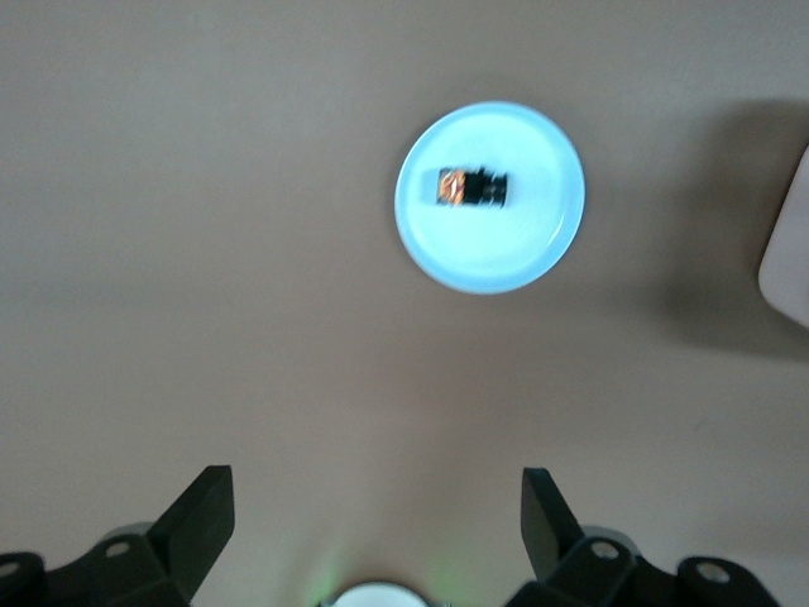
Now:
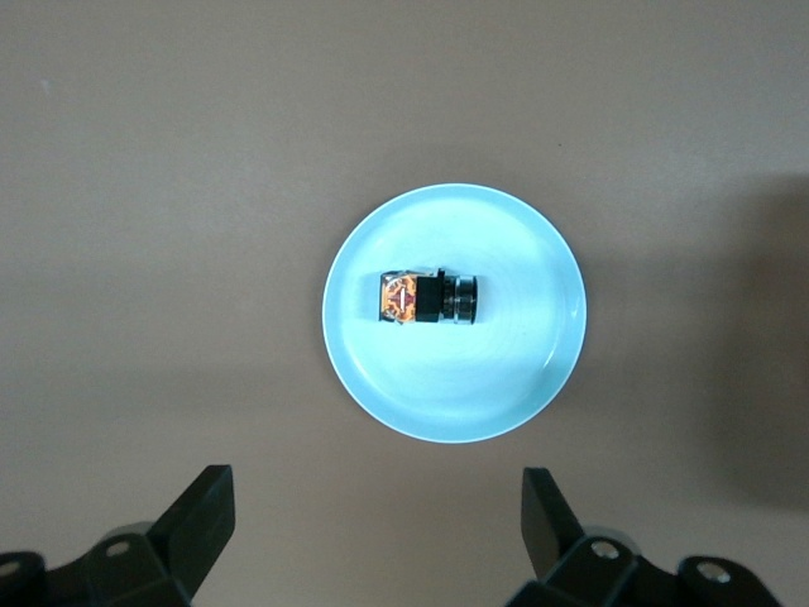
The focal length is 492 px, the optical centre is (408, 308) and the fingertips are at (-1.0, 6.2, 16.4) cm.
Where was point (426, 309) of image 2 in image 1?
[470, 196]
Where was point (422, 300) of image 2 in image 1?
[468, 189]
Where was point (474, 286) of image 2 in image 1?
[505, 180]
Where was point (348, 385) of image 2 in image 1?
[410, 251]
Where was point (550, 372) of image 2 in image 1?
[554, 245]
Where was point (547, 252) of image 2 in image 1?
[559, 157]
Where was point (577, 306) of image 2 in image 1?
[577, 197]
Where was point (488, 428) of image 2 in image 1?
[507, 284]
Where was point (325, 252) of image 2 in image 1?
[397, 153]
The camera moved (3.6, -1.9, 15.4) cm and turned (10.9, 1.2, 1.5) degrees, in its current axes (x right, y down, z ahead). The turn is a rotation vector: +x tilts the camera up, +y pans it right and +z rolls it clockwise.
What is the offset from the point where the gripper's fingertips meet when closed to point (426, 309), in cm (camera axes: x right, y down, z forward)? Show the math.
In image 1: (470, 196)
Lens distortion: small
Corrected for the turn = (470, 196) rotated by (-10.9, -1.2, -1.5) degrees = (456, 290)
Parallax in x = 456 - 426 = 30 px
Pixels from centre = 456 - 408 = 48 px
Depth = (focal length * move right - pixels from centre * move ahead) / parallax = (492 * 3.6 - 48 * 15.4) / 30 = (1771.2 - 739.2) / 30 = 1032 / 30 = 34.4 cm
Right of the camera = (x - centre x) * depth / focal length = (426 - 408) * 34.4 / 492 = 1.3 cm
Down from the camera = (y - centre y) * depth / focal length = (309 - 308) * 34.4 / 492 = 0.1 cm
From the fingertips = (right, down, depth) - fingertips = (1.3, 0.1, 34.4) - (-1.0, 6.2, 16.4) = (2.3, -6.1, 18.0) cm
Between the fingers? no
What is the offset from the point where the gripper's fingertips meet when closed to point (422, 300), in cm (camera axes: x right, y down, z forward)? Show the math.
In image 1: (468, 189)
Lens distortion: small
Corrected for the turn = (468, 189) rotated by (-10.9, -1.2, -1.5) degrees = (454, 284)
Parallax in x = 454 - 422 = 32 px
Pixels from centre = 454 - 408 = 46 px
Depth = (focal length * move right - pixels from centre * move ahead) / parallax = (492 * 3.6 - 46 * 15.4) / 32 = (1771.2 - 708.4) / 32 = 1062.8 / 32 = 33.2 cm
Right of the camera = (x - centre x) * depth / focal length = (422 - 408) * 33.2 / 492 = 0.9 cm
Down from the camera = (y - centre y) * depth / focal length = (300 - 308) * 33.2 / 492 = -0.5 cm
From the fingertips = (right, down, depth) - fingertips = (0.9, -0.5, 33.2) - (-1.0, 6.2, 16.4) = (1.9, -6.7, 16.8) cm
Between the fingers? no
